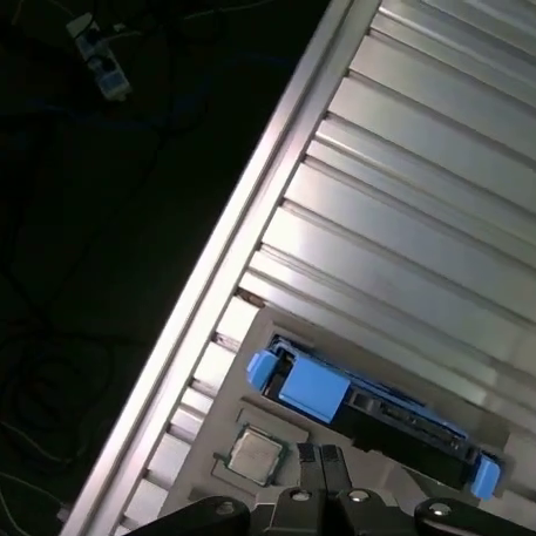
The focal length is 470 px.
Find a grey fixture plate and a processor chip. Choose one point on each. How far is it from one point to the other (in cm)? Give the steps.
Grey fixture plate: pixel (221, 405), depth ≈ 35.3 cm
Processor chip: pixel (256, 452), depth ≈ 34.0 cm
Offset in the image plane ≈ 4.2 cm
Depth offset = 35.3 − 34.0 = 1.3 cm
Total distance = √(offset in the image plane² + depth offset²) = √(4.2² + 1.3²) = 4.4 cm
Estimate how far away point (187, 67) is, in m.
1.217
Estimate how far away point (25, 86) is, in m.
1.177
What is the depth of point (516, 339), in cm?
36.7
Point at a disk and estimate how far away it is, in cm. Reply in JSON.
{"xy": [382, 407], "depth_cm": 21.0}
